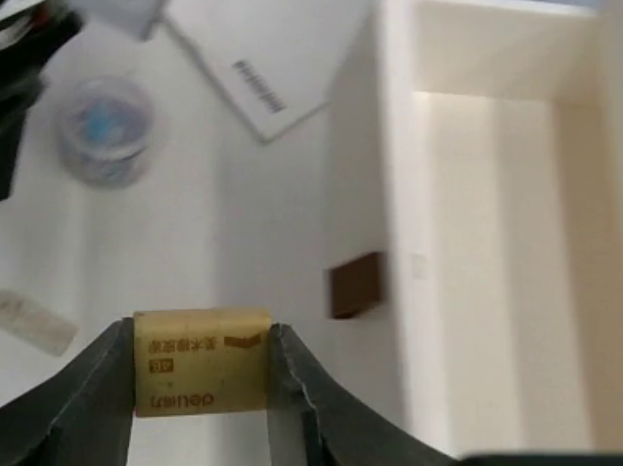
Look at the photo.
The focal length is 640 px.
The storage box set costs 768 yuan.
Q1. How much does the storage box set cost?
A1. The storage box set costs 768 yuan.

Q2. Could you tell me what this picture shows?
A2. A gripper holds a yellowish deli eraser above a white surface, with a large open white box on the right and a small round clear container at the upper left.

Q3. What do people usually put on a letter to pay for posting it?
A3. A postage stamp

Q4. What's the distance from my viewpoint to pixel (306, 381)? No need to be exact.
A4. about 4 inches

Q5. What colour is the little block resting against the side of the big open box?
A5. Dark brown

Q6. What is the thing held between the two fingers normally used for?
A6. It is an eraser, used for rubbing out pencil marks.

